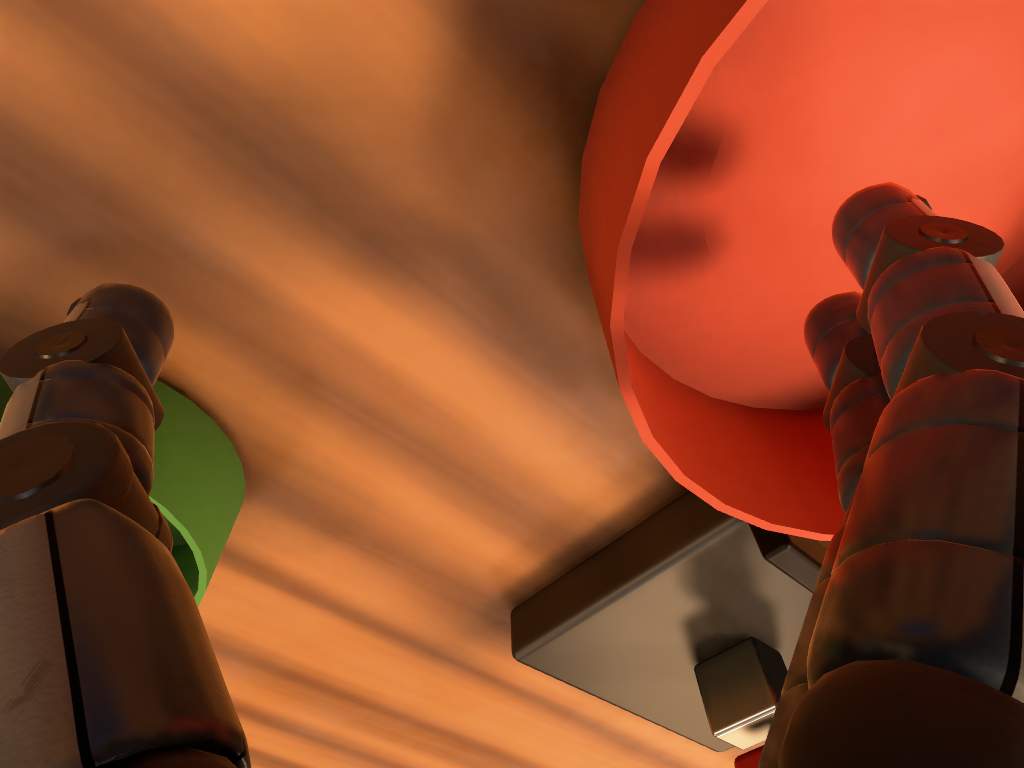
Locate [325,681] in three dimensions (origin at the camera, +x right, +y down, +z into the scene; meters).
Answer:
(-0.090, 0.143, 0.296)

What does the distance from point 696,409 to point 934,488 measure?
128 millimetres

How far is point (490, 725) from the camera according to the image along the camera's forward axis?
1.076 ft

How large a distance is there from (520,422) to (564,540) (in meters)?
0.06

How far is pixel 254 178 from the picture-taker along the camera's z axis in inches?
6.01

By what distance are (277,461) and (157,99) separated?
0.375 ft

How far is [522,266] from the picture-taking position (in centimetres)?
16.9

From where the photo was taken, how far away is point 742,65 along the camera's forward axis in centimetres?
13.7

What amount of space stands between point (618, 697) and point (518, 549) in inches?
3.38

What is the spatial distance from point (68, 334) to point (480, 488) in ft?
0.46

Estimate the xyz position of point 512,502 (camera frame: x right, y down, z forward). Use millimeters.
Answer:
(0, 43, 225)

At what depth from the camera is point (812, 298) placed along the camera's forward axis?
173 mm

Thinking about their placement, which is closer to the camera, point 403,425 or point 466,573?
point 403,425

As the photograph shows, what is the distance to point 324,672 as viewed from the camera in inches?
11.46

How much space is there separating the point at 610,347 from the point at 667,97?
0.05 metres

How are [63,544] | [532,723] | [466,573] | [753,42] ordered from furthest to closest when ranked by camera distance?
[532,723], [466,573], [753,42], [63,544]

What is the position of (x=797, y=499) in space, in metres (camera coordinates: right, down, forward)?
(0.076, 0.031, 0.164)

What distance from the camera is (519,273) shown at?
17.0 cm

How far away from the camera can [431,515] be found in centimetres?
22.8

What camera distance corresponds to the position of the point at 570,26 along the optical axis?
0.14m

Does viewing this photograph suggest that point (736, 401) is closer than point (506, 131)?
No

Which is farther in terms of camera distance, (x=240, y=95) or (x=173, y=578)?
(x=240, y=95)

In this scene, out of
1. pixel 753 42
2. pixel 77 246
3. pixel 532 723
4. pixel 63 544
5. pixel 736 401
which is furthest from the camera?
pixel 532 723
